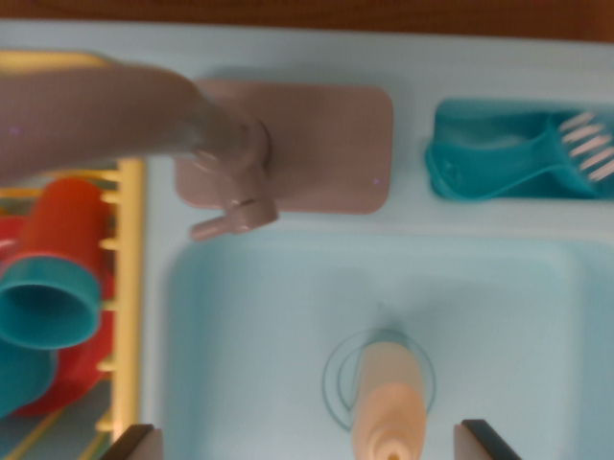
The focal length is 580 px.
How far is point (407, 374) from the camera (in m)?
0.252
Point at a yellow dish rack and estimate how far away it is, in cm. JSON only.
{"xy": [122, 366], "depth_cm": 24.0}
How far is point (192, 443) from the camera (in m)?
0.293
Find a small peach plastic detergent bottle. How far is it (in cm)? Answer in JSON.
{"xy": [389, 430], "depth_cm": 21.9}
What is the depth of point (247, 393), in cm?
31.0
